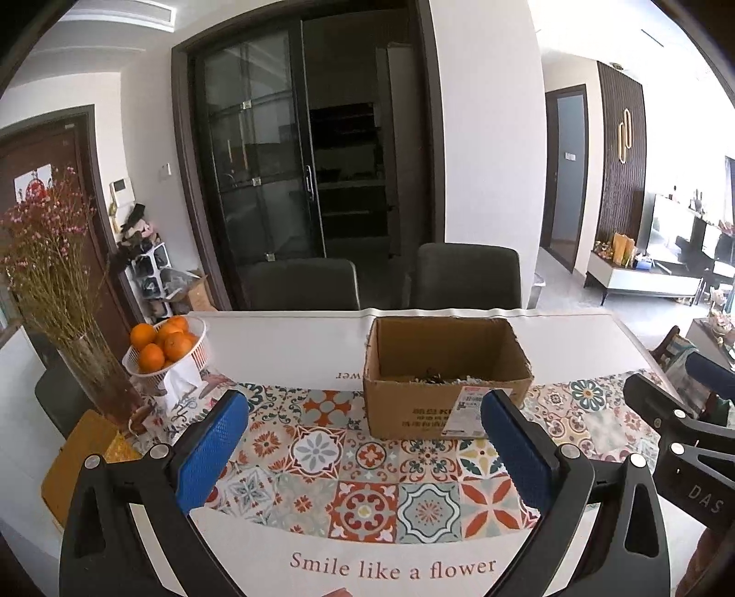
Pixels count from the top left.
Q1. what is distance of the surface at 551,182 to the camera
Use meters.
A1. 2.83 meters

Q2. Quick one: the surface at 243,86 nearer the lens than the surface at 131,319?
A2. yes

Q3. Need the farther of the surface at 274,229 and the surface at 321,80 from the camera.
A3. the surface at 321,80

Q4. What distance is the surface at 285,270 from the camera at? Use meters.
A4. 0.86 meters

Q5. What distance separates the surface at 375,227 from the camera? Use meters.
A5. 3.38 meters

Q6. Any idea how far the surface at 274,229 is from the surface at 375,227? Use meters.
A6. 1.90 meters

